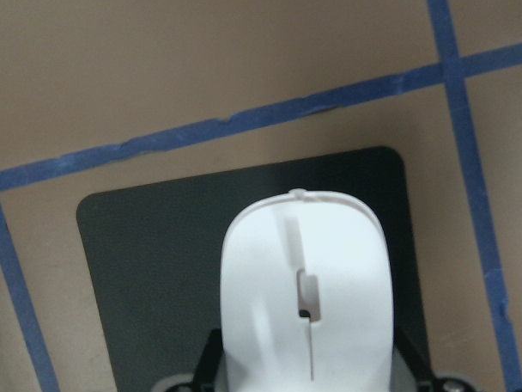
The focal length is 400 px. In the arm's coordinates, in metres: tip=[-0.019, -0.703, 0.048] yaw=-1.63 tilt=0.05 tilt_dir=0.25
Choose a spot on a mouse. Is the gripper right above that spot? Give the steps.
Mouse: at (306, 295)
Where the gripper would land: (306, 351)
Gap right in the image ~ -0.002 m
Gap up in the image ~ 0.029 m
Image right, in the arm's axes = (cos(yaw), sin(yaw)) = (cos(-1.63), sin(-1.63)) = (-0.059, -0.998)
Image up, in the arm's axes = (-sin(yaw), cos(yaw)) = (0.998, -0.059)
Move = gap right * image right + gap up * image up = -0.002 * (-0.059, -0.998) + 0.029 * (0.998, -0.059) = (0.029, 0.000) m
Target = tip + move = (-0.019, -0.703) + (0.029, 0.000) = (0.010, -0.703) m
Length of the move = sqrt(0.029**2 + 0.000**2) = 0.029 m
Lined up (within 0.02 m)? 0.029 >= 0.02, so no
